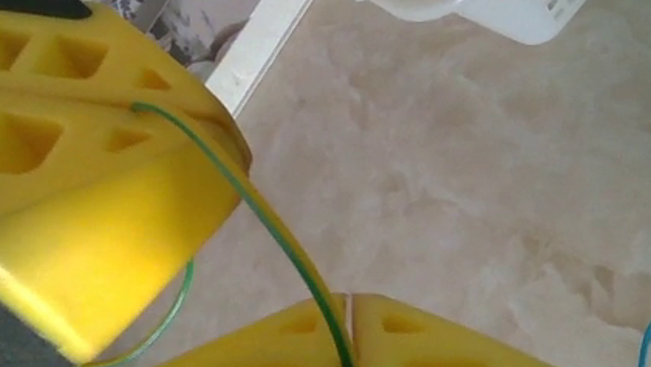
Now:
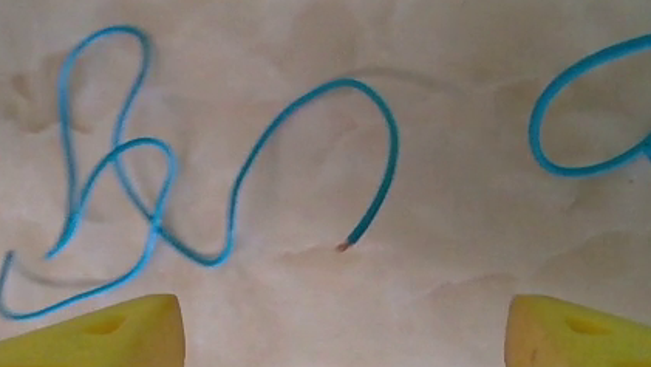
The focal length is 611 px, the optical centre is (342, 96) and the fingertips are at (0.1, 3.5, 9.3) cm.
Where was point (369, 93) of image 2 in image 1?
out of view
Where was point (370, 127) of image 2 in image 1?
out of view
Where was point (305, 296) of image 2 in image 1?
out of view
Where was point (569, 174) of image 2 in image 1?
out of view
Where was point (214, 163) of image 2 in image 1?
out of view
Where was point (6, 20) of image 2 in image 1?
[607, 219]
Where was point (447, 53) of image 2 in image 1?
out of view
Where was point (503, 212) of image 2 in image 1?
out of view
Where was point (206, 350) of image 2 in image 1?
out of view
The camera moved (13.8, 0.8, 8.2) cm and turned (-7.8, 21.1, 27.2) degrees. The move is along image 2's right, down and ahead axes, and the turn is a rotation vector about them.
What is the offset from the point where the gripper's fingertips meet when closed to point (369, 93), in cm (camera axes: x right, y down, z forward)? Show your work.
Match in image 1: out of view, so can't triangulate
Estimated depth ≈ 13.7 cm
Right of the camera = (x - centre x) × depth / focal length = (369 - 342) × 13.7 / 611 = 0.6 cm
Down from the camera = (y - centre y) × depth / focal length = (93 - 96) × 13.7 / 611 = -0.1 cm
Offset = (right, down, depth) - fingertips = (0.6, -0.1, 13.7) - (0.1, 3.5, 9.3) = (0.5, -3.6, 4.4) cm
Between the fingers? no
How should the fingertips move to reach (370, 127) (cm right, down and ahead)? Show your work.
Match in image 1: out of view, so can't triangulate
Estimated depth ≈ 14.3 cm
Right of the camera = (x - centre x) × depth / focal length = (370 - 342) × 14.3 / 611 = 0.7 cm
Down from the camera = (y - centre y) × depth / focal length = (127 - 96) × 14.3 / 611 = 0.7 cm
Offset = (right, down, depth) - fingertips = (0.7, 0.7, 14.3) - (0.1, 3.5, 9.3) = (0.6, -2.8, 5.0) cm
Between the fingers? no
